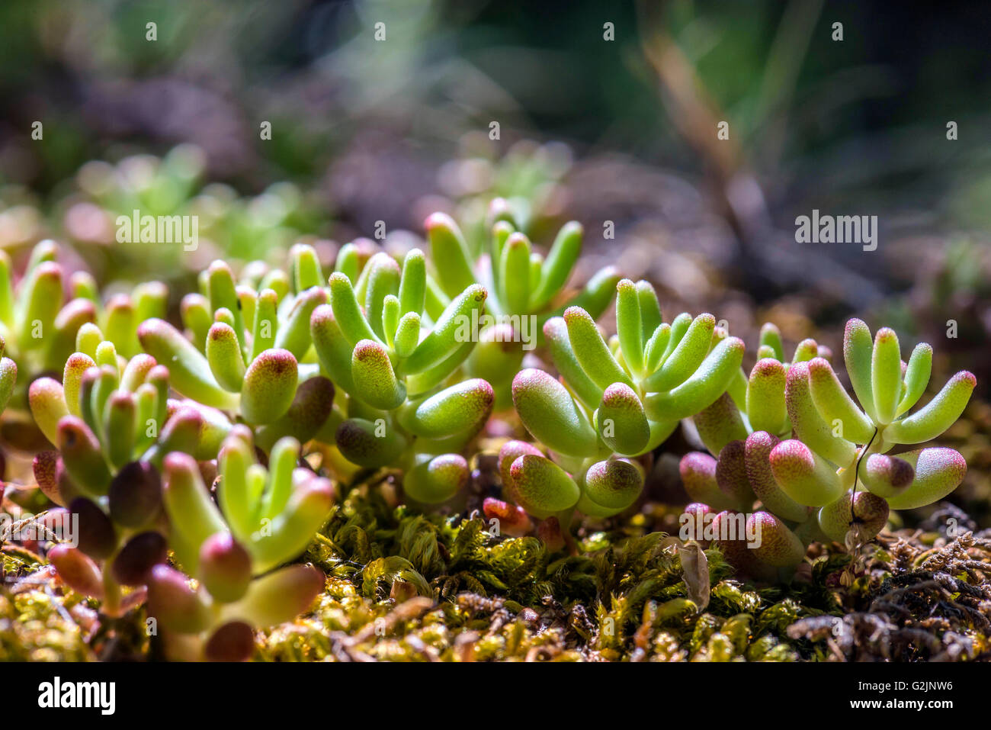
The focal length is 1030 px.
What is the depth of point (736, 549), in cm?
11.5
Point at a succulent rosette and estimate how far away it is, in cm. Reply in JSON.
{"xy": [825, 448], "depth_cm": 11.2}
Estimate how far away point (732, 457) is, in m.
0.115
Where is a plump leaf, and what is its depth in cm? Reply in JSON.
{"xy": [934, 413], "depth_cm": 11.0}
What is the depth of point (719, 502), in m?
0.119
